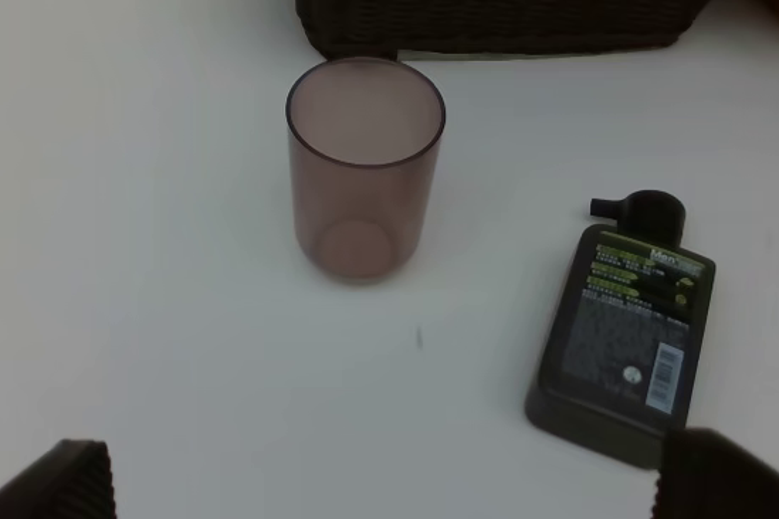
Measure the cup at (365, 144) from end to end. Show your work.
Real size ~ 10.9 cm
Opposite edges: (365, 58), (365, 282)
Apparent size = 282 - 58 = 224 px
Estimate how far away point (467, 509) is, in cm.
37.5
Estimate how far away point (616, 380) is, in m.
0.373
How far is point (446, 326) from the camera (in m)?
0.426
